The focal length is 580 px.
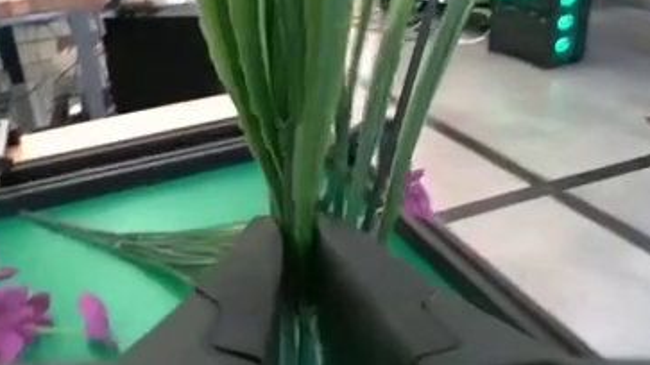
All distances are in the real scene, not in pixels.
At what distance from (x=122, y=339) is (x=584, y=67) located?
3.12m

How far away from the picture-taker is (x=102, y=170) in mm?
482

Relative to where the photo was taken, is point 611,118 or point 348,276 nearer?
point 348,276

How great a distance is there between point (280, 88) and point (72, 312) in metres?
0.31

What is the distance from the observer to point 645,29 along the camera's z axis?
11.513 ft

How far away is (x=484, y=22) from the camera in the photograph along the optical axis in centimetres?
358.3

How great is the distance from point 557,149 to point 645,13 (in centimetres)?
186.6

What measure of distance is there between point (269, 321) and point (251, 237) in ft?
0.09

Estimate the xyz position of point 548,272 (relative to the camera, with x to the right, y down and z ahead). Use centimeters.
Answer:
(58.8, 23.9, 168.7)

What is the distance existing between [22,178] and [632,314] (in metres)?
1.49

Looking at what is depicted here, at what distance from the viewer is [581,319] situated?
5.016 feet

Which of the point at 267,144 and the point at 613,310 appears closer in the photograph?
the point at 267,144

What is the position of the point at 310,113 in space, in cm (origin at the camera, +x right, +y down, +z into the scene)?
(-0.3, -1.2, 9.9)

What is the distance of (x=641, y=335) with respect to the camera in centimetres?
148.3

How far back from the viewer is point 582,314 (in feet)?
5.08

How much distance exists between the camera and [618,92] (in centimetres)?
275.0

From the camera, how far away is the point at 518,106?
2.68m

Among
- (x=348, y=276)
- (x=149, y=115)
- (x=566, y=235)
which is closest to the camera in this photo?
(x=348, y=276)

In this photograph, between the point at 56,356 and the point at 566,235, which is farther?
the point at 566,235

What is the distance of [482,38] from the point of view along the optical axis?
3.58 m

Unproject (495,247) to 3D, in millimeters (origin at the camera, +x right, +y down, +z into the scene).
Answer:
(479, 185, 1789)

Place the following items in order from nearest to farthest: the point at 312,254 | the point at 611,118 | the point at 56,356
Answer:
the point at 312,254
the point at 56,356
the point at 611,118

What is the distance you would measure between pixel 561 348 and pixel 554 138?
2.22 metres
